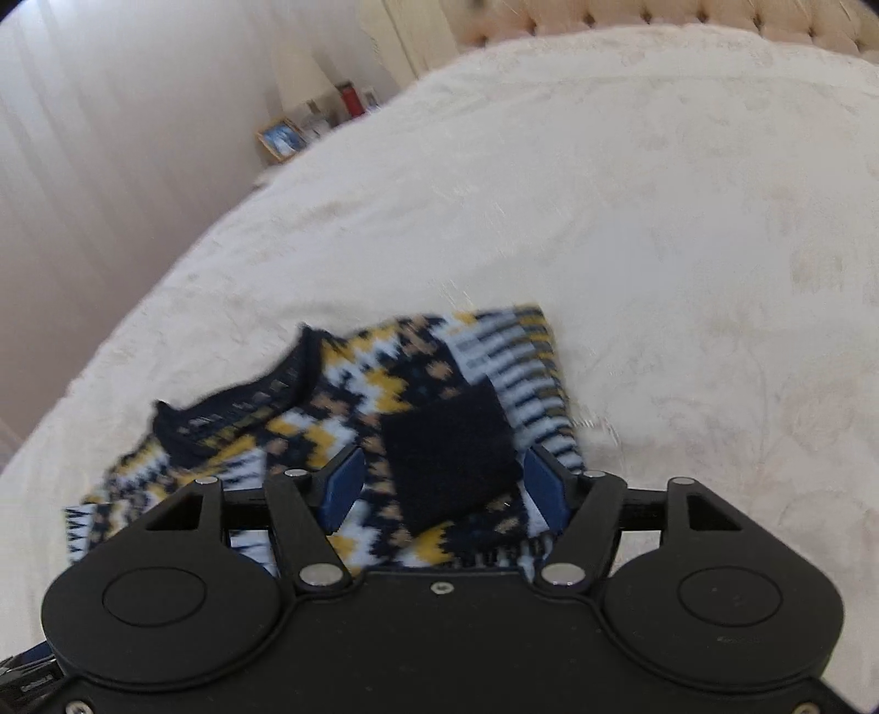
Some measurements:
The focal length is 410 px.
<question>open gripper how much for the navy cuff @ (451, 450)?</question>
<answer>64 millimetres.</answer>
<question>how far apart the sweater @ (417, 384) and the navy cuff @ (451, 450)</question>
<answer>48 millimetres.</answer>
